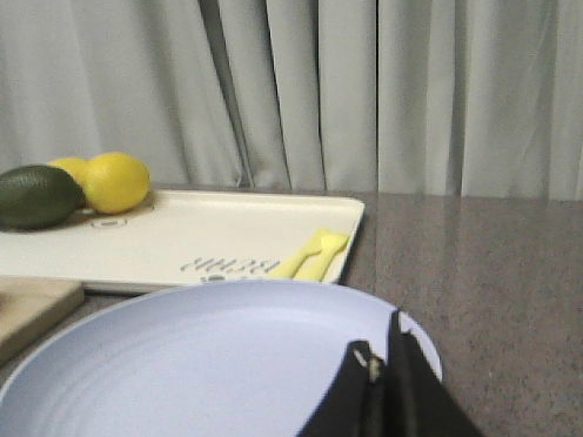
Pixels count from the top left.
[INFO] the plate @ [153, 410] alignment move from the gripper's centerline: 0.126 m left, 0.140 m down
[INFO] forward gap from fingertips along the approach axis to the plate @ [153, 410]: 0.167 m
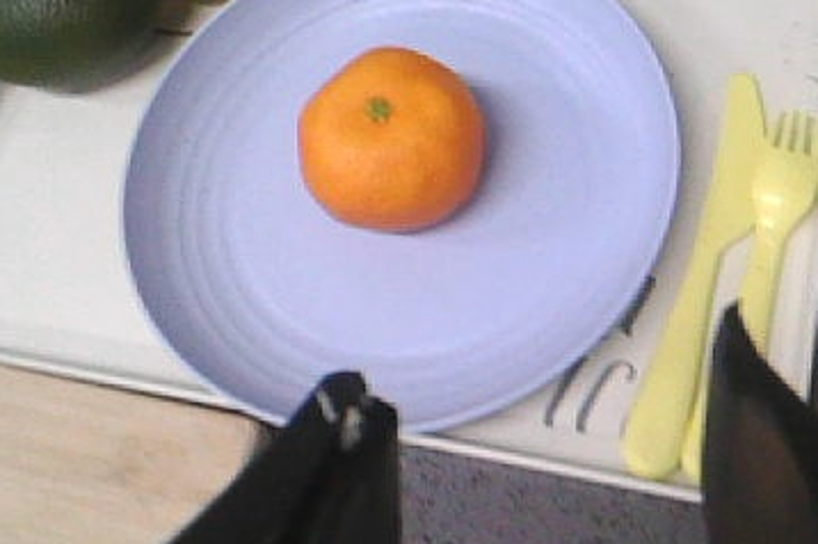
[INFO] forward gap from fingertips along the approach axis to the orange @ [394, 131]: 0.288 m
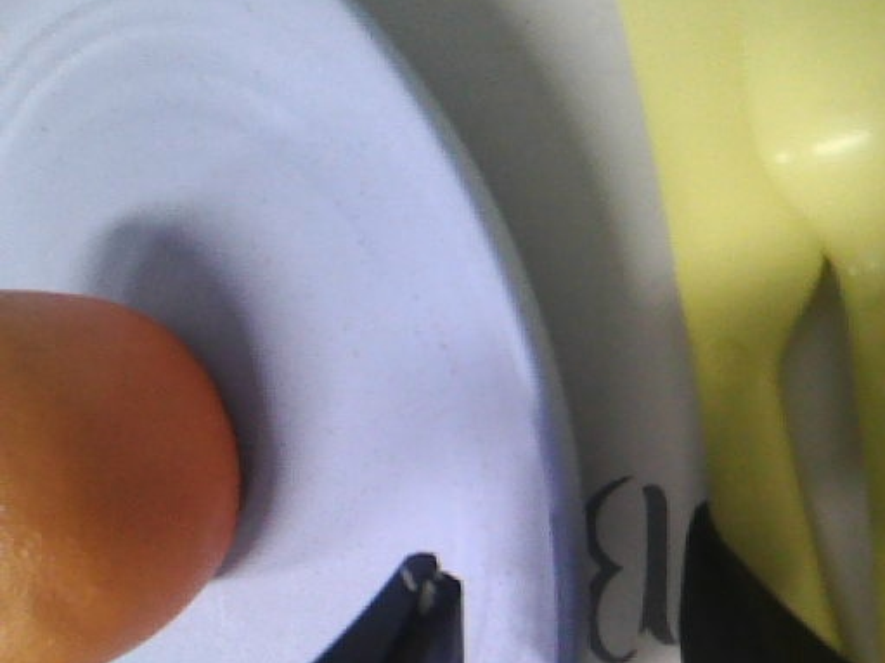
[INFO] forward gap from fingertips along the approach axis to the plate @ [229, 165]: 0.068 m
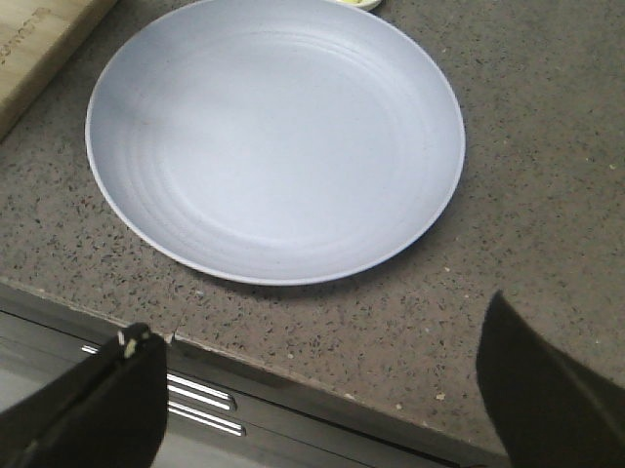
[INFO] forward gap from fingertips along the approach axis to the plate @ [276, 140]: 0.219 m
